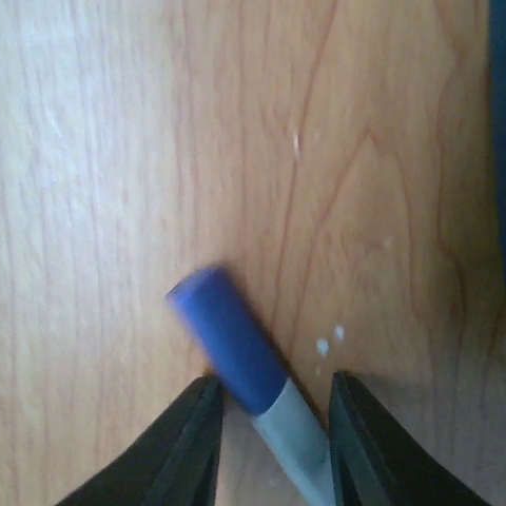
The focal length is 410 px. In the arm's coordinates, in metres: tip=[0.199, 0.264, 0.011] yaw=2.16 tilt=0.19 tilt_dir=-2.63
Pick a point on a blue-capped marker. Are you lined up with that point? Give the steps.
Blue-capped marker: pixel (233, 343)
Going straight down, the gripper lands at: (275, 398)
Offset right in the image ≈ -0.008 m
Offset up in the image ≈ 0.017 m
Image right, in the arm's axes = (cos(yaw), sin(yaw)) = (cos(2.16), sin(2.16)) = (-0.556, 0.831)
Image up, in the arm's axes = (-sin(yaw), cos(yaw)) = (-0.831, -0.556)
Move = offset right × image right + offset up × image up = -0.008 × (-0.556, 0.831) + 0.017 × (-0.831, -0.556) = (-0.010, -0.016) m
New position = tip + move = (0.199, 0.264) + (-0.010, -0.016) = (0.189, 0.248) m
Distance to move = √((-0.010)² + (-0.016)²) = 0.019 m
Lined up (within 0.02 m)? 0.019 < 0.02, so yes
